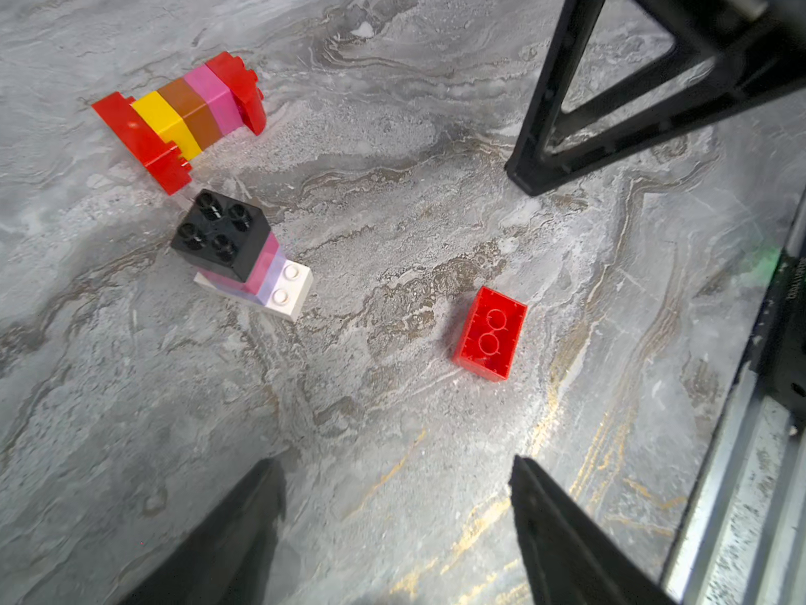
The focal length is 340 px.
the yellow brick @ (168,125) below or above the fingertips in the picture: above
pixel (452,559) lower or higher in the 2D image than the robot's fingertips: lower
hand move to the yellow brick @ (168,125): 15 cm left; 7 cm up; 19 cm forward
